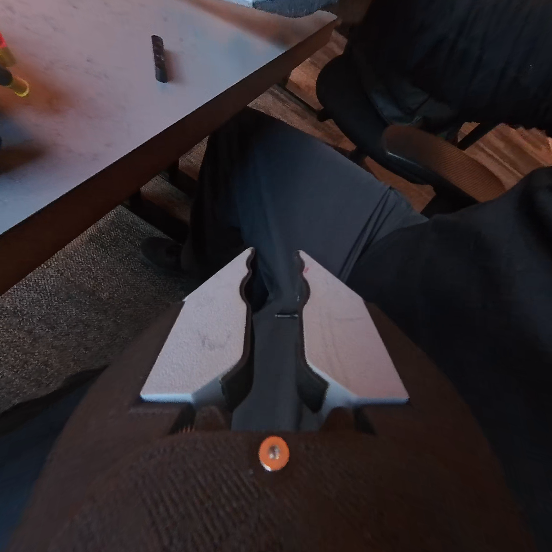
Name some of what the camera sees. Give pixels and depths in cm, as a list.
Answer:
- chair [433, 157]: 36.2 cm
- black beam [159, 58]: 17.4 cm

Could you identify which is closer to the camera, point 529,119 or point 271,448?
point 271,448

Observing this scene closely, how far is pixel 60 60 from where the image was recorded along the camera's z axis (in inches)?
6.04

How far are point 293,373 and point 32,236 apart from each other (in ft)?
0.63

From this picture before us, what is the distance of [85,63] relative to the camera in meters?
0.16

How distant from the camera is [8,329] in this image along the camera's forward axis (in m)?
0.62

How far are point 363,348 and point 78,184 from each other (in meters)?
0.15

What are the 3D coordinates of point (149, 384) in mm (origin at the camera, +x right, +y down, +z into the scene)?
(-33, 28, 66)

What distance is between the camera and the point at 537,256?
0.16 meters

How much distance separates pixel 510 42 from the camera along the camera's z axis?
0.840 ft

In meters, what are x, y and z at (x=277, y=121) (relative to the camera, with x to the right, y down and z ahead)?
(0.003, -0.224, 0.371)

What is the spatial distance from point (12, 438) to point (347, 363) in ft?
0.79

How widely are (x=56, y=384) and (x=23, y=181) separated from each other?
0.71 m

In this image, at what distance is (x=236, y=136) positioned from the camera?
358 mm

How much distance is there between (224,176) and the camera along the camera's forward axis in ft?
1.26

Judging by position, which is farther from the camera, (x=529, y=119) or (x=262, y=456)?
(x=529, y=119)

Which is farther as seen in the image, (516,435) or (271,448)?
(516,435)

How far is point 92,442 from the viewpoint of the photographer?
55 millimetres
